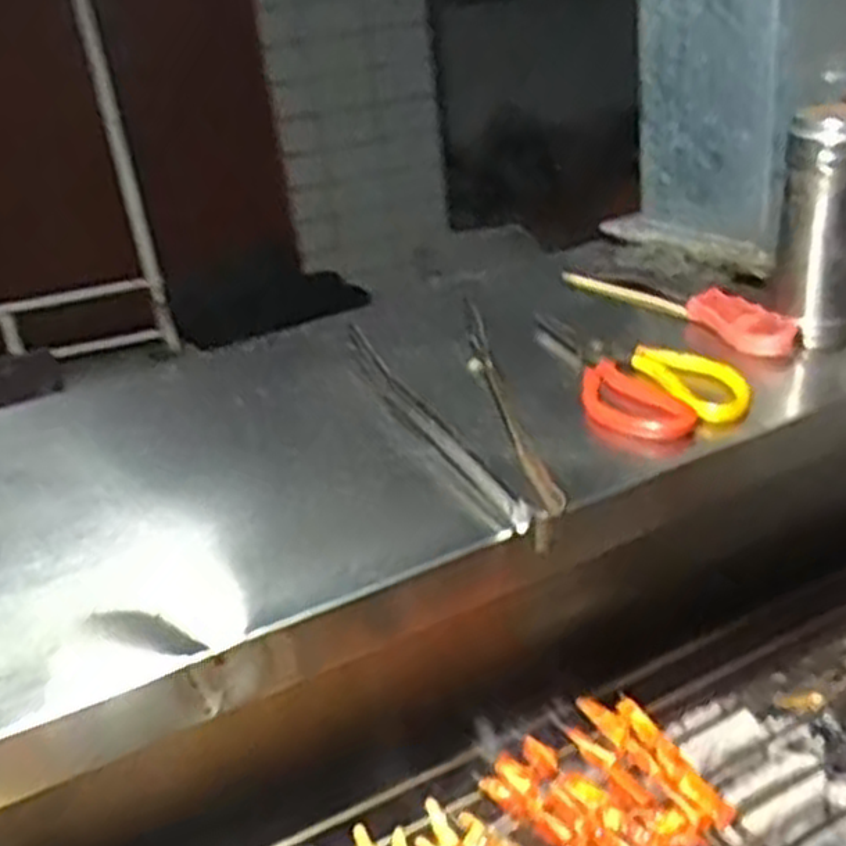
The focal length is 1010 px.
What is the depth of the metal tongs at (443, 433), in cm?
65.5
